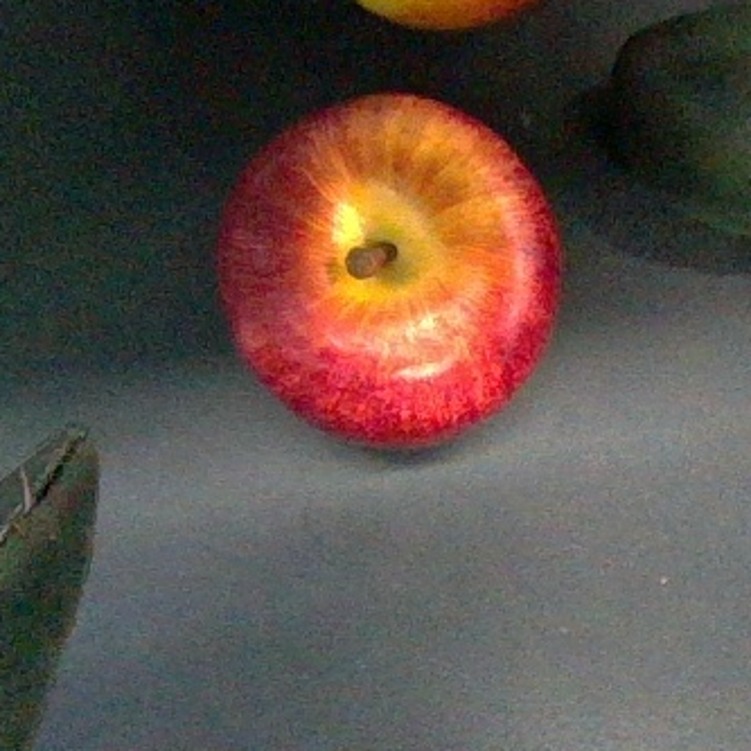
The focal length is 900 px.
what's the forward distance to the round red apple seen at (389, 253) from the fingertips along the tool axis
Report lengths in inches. ~3.2 inches
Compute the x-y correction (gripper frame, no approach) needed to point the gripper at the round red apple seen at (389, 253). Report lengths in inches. left: 0.4 inches, down: 0.8 inches
